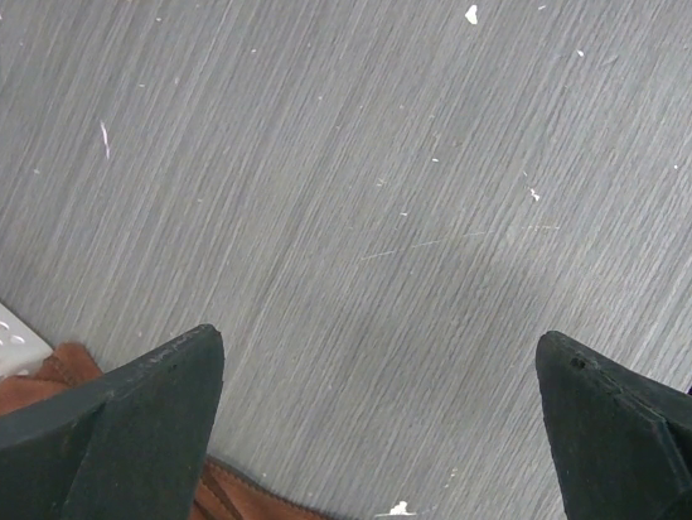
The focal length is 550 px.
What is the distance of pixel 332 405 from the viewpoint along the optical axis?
0.314 metres

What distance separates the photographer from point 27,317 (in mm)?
375

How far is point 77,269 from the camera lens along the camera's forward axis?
0.366 metres

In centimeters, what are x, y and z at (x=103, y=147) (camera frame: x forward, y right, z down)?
(36.3, -15.5, -7.2)

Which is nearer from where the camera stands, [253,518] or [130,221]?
[253,518]

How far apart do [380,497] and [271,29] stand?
0.282 meters

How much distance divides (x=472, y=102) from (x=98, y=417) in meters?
0.261

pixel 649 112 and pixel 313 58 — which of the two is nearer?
pixel 649 112

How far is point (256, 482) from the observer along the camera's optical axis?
0.326 metres

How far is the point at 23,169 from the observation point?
380 millimetres

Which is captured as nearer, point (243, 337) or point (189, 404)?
point (189, 404)

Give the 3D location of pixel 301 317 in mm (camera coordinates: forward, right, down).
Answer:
(321, -25, 34)

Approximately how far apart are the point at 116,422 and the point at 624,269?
25.7cm

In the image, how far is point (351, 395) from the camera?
311mm

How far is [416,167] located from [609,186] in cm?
10.3

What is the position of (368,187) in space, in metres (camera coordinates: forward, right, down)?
(0.313, 0.014, -0.041)

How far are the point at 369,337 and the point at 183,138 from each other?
16.9cm

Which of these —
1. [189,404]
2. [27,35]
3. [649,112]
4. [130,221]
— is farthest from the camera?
[27,35]

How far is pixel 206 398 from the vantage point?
13.7cm

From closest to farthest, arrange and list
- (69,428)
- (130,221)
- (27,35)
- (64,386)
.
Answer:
(69,428) < (64,386) < (130,221) < (27,35)

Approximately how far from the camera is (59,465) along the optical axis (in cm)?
7.9

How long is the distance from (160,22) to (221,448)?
26.8cm

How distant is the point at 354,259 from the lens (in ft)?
1.029
